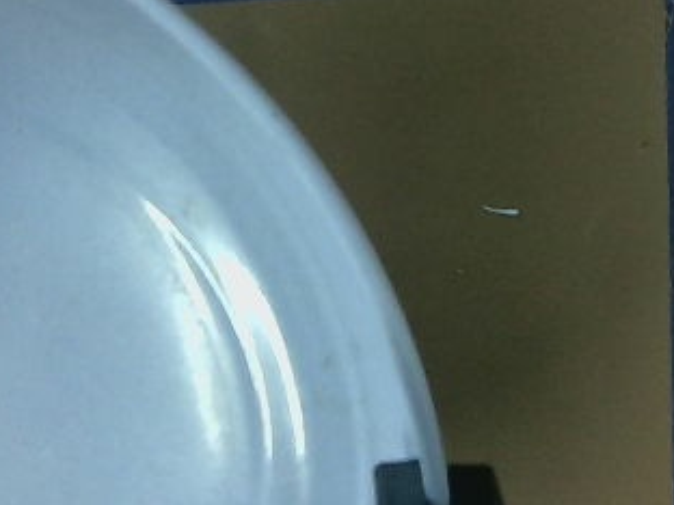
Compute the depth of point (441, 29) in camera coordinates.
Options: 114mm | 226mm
226mm
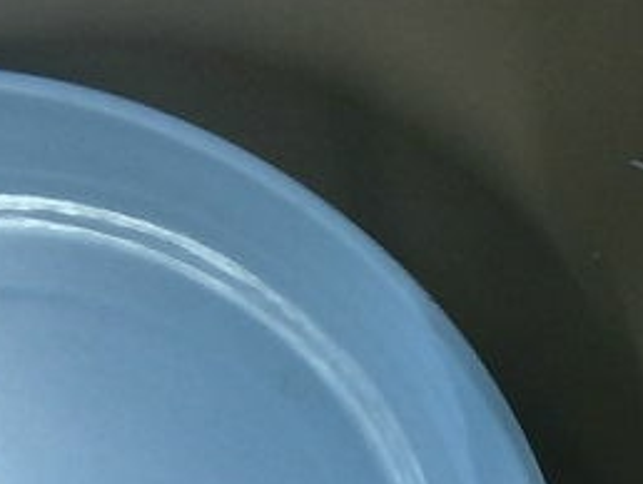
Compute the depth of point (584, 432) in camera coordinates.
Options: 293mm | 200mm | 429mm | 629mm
200mm
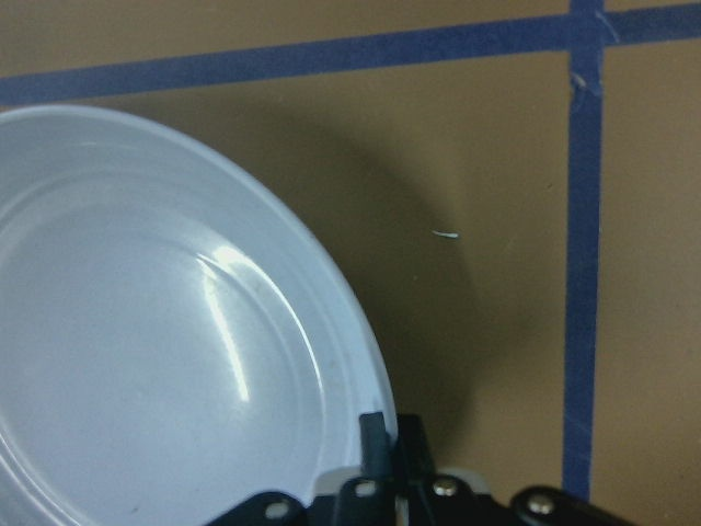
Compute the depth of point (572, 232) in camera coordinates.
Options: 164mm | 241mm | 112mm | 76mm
164mm
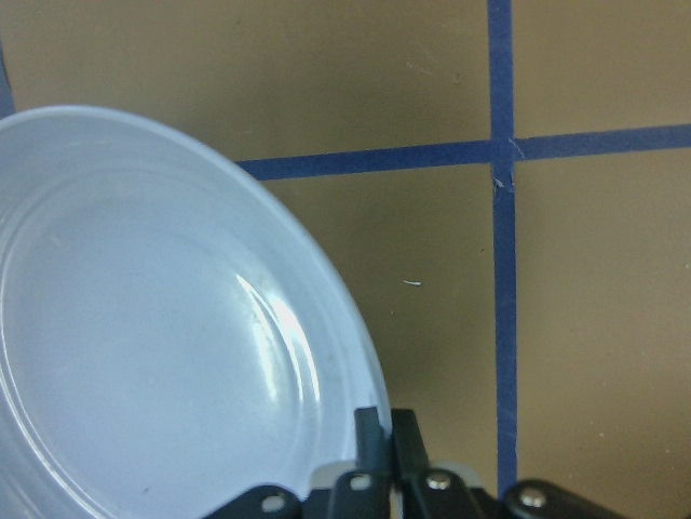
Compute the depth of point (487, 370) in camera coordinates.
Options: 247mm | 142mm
247mm
